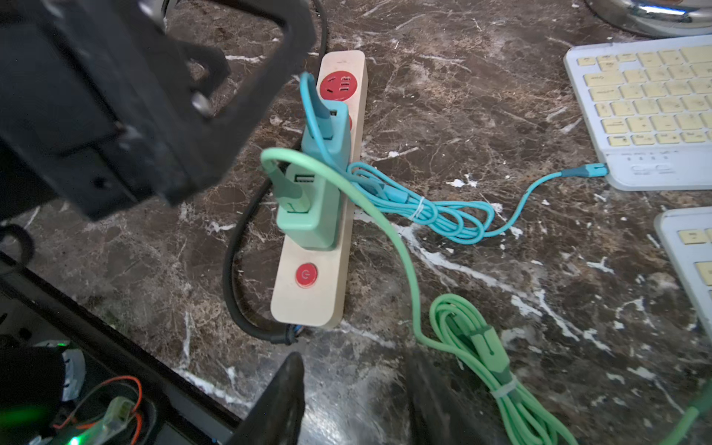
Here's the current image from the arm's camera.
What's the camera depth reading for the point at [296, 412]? The point at [296, 412] lies at roughly 3.3 in from the camera.
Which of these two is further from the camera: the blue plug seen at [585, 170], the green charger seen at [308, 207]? Seen from the camera, of the blue plug seen at [585, 170] and the green charger seen at [308, 207] the further one is the blue plug.
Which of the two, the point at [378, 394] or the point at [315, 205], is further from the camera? Of the point at [378, 394] and the point at [315, 205], the one sitting further away is the point at [378, 394].
